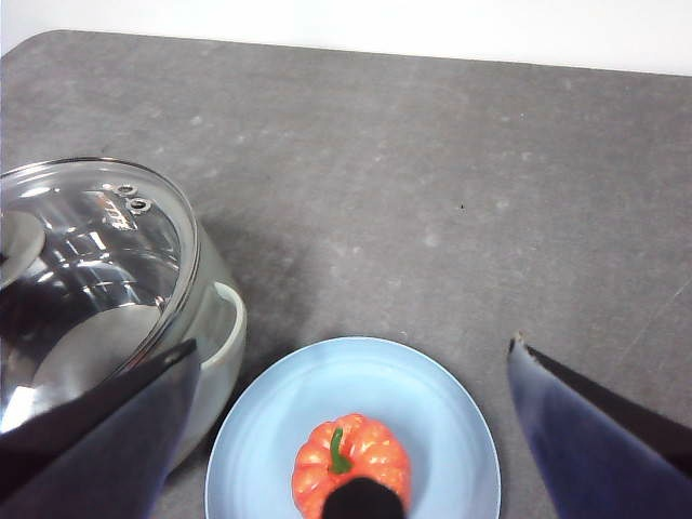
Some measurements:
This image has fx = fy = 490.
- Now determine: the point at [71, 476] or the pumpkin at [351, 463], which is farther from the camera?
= pumpkin at [351, 463]
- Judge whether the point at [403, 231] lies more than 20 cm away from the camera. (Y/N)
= Y.
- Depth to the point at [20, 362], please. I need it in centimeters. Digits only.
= 40.0
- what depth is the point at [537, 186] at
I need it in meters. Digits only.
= 0.521
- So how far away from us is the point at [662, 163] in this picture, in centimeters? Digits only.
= 52.5
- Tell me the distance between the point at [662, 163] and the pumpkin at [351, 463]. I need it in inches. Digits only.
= 18.1
